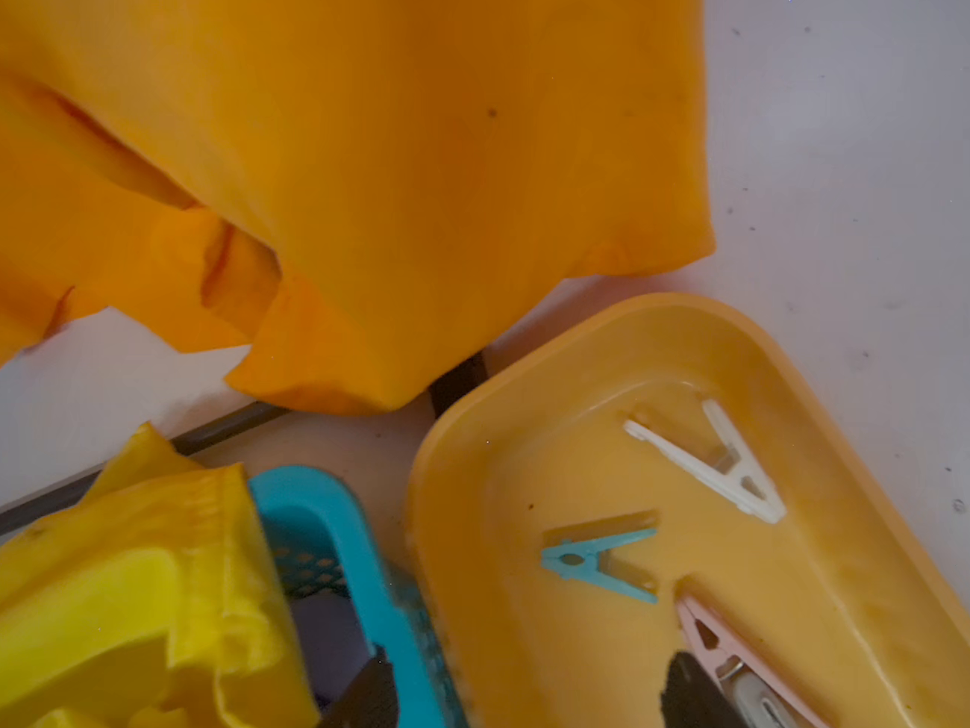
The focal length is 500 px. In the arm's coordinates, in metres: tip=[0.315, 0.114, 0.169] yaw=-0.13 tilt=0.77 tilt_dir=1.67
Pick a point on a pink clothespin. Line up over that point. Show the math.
Pink clothespin: pixel (724, 653)
Spot straight below the gripper: (606, 604)
Offset right in the image ≈ 0.052 m
Offset up in the image ≈ -0.017 m
Image right, in the arm's axes = (cos(yaw), sin(yaw)) = (cos(-0.13), sin(-0.13)) = (0.992, -0.130)
Image up, in the arm's axes = (-sin(yaw), cos(yaw)) = (0.130, 0.992)
Move = offset right × image right + offset up × image up = 0.052 × (0.992, -0.130) + (-0.017) × (0.130, 0.992) = (0.049, -0.024) m
New position = tip + move = (0.315, 0.114) + (0.049, -0.024) = (0.364, 0.090) m
Length of the move = √(0.049² + (-0.024)²) = 0.055 m
Lined up before moving (within 0.02 m)? 0.055 ≥ 0.02, so no
